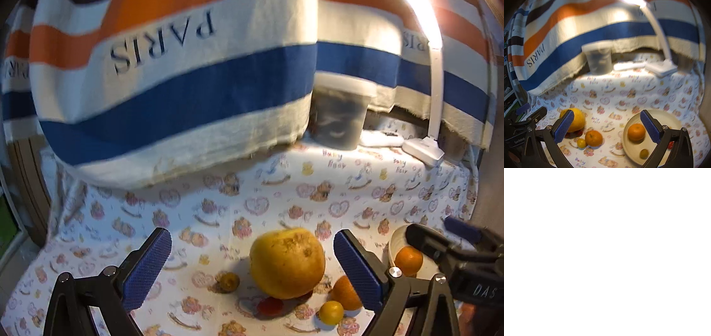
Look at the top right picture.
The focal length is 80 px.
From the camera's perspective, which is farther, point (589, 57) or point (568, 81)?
point (568, 81)

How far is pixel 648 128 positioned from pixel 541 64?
0.356 meters

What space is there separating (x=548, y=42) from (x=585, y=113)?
0.302 metres

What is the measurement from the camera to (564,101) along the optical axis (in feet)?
1.046

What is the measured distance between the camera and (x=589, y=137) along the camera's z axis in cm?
17.1

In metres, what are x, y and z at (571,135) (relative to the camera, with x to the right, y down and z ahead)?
(-0.119, 0.161, 0.208)

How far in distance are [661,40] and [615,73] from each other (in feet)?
0.643

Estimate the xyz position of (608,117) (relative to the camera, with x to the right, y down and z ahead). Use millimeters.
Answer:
(4, 111, 273)

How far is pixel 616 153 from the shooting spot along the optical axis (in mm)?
151

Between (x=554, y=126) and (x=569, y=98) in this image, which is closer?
(x=554, y=126)

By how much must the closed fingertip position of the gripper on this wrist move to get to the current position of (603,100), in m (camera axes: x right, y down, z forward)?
(-0.016, 0.011, 0.151)

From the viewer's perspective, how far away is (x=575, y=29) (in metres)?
0.193

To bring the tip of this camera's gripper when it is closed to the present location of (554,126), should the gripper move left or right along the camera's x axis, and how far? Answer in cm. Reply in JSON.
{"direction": "left", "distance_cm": 5.8}

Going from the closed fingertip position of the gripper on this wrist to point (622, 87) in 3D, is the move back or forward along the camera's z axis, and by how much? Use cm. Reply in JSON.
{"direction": "forward", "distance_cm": 11.1}

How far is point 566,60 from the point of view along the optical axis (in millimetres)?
209

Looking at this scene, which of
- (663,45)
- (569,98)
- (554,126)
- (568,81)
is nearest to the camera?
(554,126)

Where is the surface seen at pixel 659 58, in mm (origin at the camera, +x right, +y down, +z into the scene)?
(226, -125, 275)

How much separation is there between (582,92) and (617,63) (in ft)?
0.550

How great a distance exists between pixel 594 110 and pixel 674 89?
31.7 cm

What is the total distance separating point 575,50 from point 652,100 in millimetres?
307

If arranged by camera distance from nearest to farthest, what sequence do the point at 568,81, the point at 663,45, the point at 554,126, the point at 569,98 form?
1. the point at 554,126
2. the point at 663,45
3. the point at 568,81
4. the point at 569,98

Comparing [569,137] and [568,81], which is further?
[568,81]

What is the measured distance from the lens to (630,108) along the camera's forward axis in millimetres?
273

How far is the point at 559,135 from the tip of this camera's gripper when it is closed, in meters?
0.087

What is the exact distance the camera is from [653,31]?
0.688 feet

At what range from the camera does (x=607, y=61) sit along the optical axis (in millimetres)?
241

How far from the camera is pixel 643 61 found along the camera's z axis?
10.64 inches
